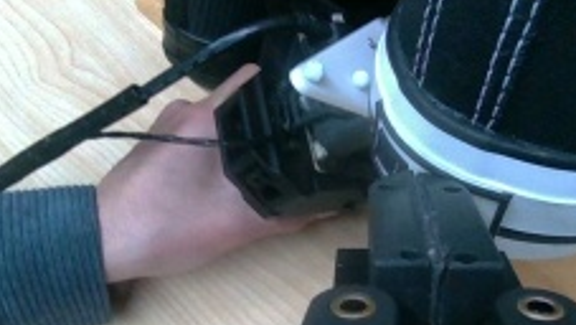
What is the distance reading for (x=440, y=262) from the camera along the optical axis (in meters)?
0.079

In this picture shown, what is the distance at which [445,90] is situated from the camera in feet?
0.432

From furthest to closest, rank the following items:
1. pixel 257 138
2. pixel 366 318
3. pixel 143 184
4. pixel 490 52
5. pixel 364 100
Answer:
1. pixel 143 184
2. pixel 257 138
3. pixel 364 100
4. pixel 490 52
5. pixel 366 318

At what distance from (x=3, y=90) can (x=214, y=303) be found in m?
0.243

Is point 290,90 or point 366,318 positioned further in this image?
point 290,90

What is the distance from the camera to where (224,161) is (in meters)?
0.255

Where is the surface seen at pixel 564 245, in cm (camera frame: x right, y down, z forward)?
(7.1, 2.1, 13.2)

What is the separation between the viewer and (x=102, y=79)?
1.436 feet

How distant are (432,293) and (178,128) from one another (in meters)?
0.213

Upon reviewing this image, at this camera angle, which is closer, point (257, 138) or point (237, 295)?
point (257, 138)

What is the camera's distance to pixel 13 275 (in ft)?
0.830

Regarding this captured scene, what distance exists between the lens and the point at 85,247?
260 millimetres

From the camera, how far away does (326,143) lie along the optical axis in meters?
0.246

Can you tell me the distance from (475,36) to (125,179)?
7.74 inches

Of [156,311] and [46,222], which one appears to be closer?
[46,222]

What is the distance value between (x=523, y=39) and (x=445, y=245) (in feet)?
0.181

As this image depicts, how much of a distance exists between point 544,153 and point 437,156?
2.5cm

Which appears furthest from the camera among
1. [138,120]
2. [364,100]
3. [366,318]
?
[138,120]

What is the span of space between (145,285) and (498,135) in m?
0.262

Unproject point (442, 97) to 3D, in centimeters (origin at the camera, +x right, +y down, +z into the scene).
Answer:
(3.8, -1.6, 13.3)

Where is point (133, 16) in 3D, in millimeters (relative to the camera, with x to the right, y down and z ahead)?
(-124, -118, 476)

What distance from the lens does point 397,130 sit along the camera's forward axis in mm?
146

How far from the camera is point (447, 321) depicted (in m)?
0.079
